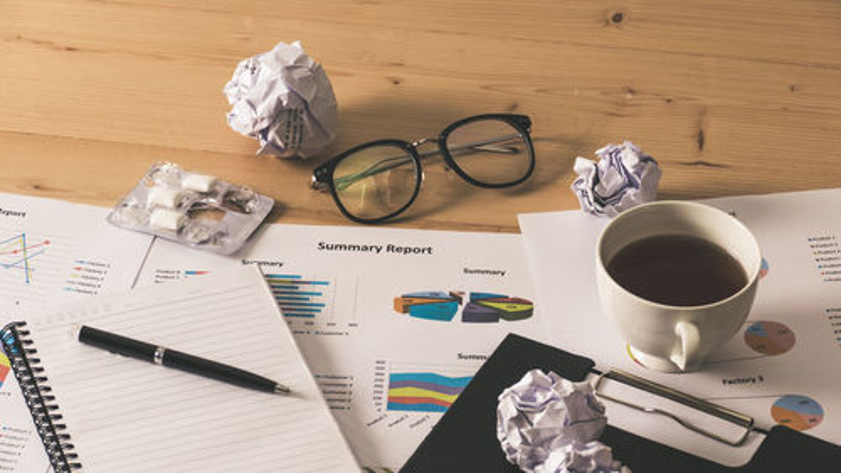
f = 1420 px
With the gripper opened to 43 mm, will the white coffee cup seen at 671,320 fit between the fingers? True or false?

false

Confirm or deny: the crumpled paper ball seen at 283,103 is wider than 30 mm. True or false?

true

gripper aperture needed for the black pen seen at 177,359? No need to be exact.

The black pen seen at 177,359: about 9 mm.

